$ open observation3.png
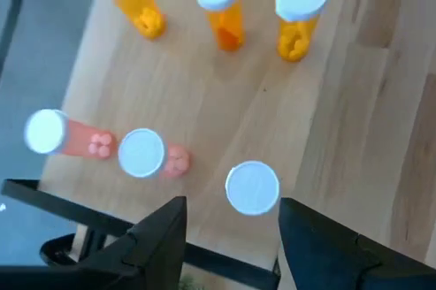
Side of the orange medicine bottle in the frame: left.
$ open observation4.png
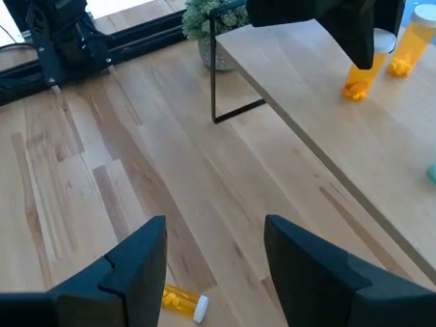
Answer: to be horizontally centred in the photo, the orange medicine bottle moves left.
